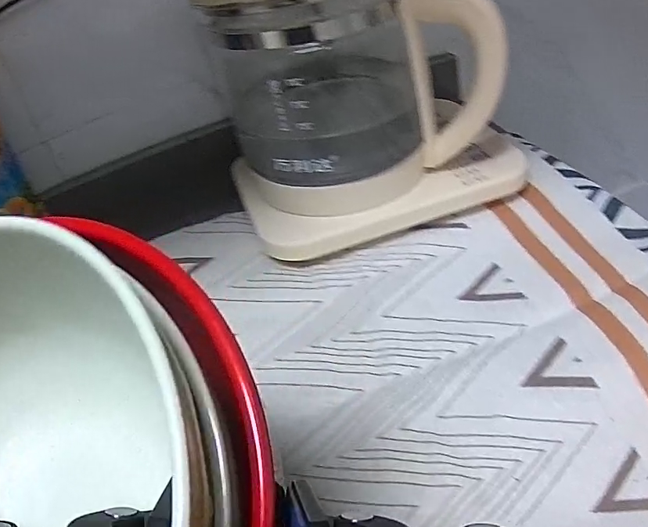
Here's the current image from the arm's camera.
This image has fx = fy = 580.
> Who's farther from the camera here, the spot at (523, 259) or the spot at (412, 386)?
spot at (523, 259)
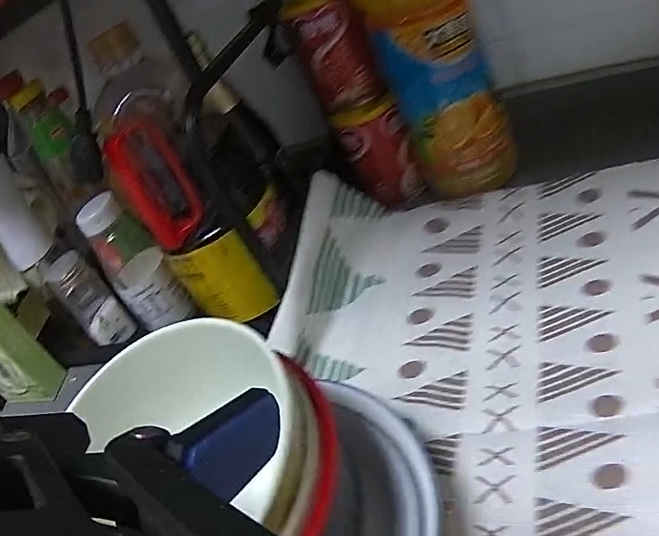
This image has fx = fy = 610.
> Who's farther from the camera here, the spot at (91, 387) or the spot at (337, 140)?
spot at (337, 140)
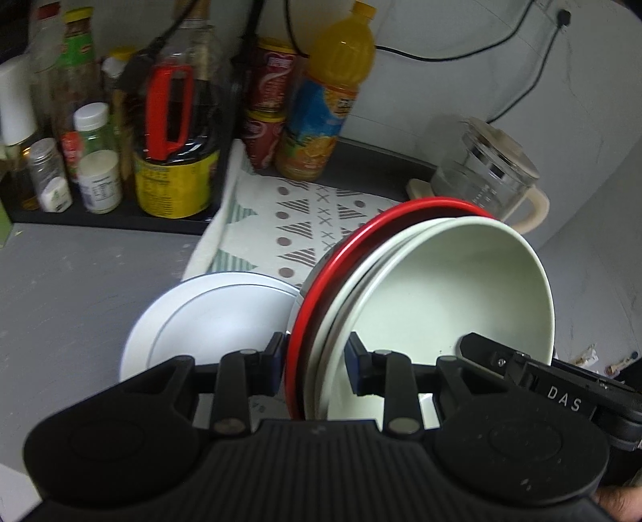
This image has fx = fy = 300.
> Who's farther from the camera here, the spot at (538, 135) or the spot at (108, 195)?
spot at (538, 135)
